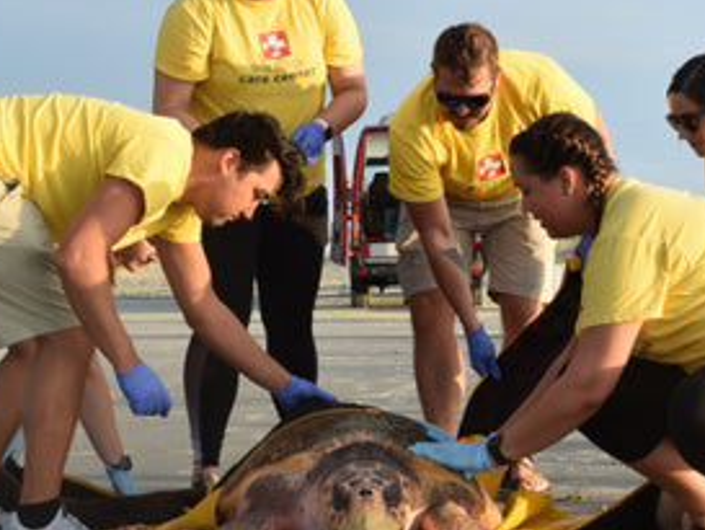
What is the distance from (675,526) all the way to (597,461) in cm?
173

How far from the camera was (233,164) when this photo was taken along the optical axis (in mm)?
3741

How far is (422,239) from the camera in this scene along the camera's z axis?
4.95 metres

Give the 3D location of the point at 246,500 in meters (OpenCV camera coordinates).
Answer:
(-0.30, 0.68, 3.74)

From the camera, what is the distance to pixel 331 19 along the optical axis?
503cm

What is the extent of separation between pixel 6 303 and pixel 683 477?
77.9 inches

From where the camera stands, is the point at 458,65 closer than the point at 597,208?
No

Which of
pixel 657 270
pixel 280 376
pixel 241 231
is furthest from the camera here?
pixel 241 231

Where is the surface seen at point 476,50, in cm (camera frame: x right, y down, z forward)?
(42, -73, 441)

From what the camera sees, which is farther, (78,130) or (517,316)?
(517,316)

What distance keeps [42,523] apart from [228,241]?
4.63 feet

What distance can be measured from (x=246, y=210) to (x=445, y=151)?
122cm

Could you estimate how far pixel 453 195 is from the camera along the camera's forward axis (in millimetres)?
5086

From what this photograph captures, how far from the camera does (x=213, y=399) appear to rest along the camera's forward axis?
483cm

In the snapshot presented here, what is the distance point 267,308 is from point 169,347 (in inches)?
313

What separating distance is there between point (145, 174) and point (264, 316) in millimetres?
1546

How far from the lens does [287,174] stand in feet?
12.5

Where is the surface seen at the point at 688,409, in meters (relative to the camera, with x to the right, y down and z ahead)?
(0.84, 0.36, 3.24)

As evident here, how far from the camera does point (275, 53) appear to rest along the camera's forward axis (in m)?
4.82

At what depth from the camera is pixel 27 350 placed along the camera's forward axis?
383 cm

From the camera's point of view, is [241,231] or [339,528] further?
[241,231]

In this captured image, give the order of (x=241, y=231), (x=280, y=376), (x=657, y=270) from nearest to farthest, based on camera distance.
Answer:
(x=657, y=270) → (x=280, y=376) → (x=241, y=231)

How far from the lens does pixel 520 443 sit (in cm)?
342
